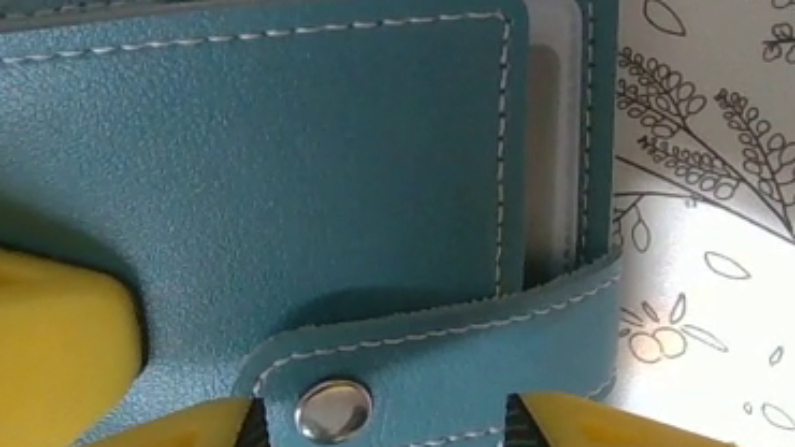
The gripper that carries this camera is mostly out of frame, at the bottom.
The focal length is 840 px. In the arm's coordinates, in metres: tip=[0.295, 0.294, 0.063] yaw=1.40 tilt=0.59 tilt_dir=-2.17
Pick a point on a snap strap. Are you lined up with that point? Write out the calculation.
Snap strap: pixel (394, 405)
Where the gripper would land: (432, 390)
Gap right in the picture: about -0.004 m
Gap up in the picture: about -0.003 m
Picture right, in the arm's axes = (cos(yaw), sin(yaw)) = (cos(1.40), sin(1.40)) = (0.170, 0.985)
Picture up, in the arm's axes = (-sin(yaw), cos(yaw)) = (-0.985, 0.170)
Move = gap right * picture right + gap up * picture up = -0.004 * (0.170, 0.985) + (-0.003) * (-0.985, 0.170) = (0.002, -0.004) m
Target = tip + move = (0.295, 0.294) + (0.002, -0.004) = (0.297, 0.290) m
Distance to move = sqrt(0.002^2 + (-0.004)^2) = 0.004 m
Lined up (within 0.02 m)? 0.004 < 0.02, so yes
